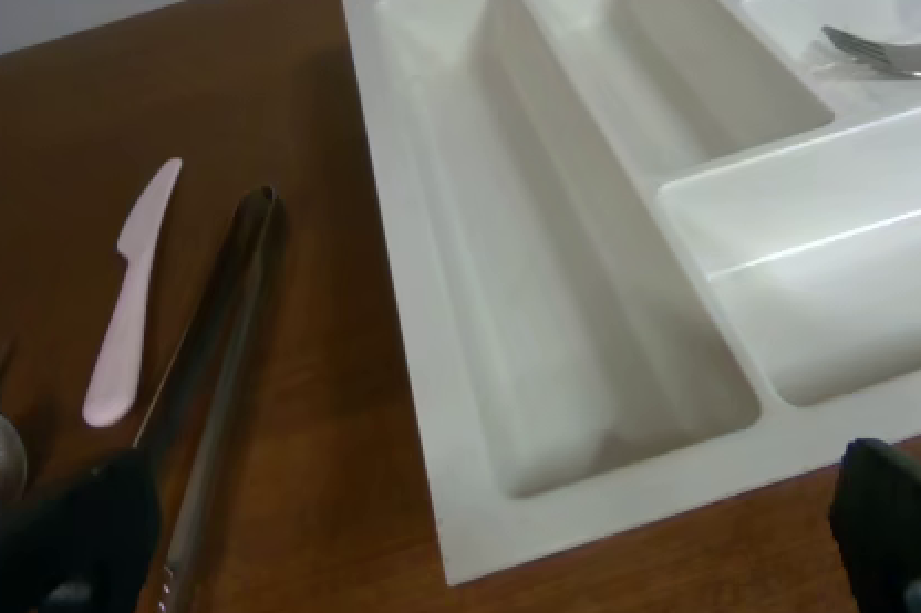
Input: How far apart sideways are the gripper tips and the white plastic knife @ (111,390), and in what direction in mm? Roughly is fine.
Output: left 159 millimeters
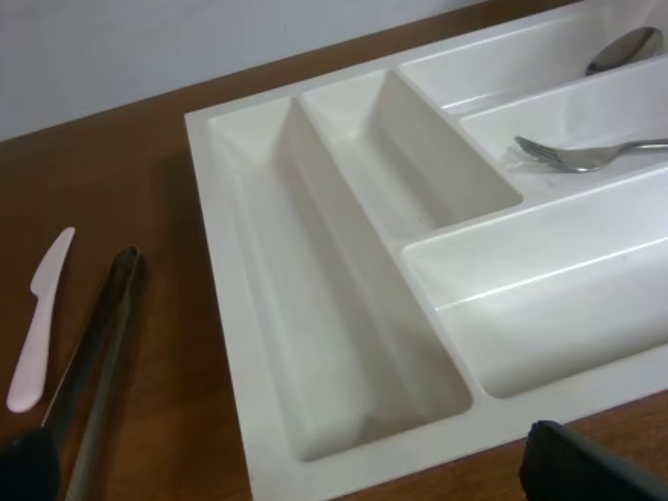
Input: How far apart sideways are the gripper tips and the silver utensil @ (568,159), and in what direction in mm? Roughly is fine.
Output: right 197 millimeters
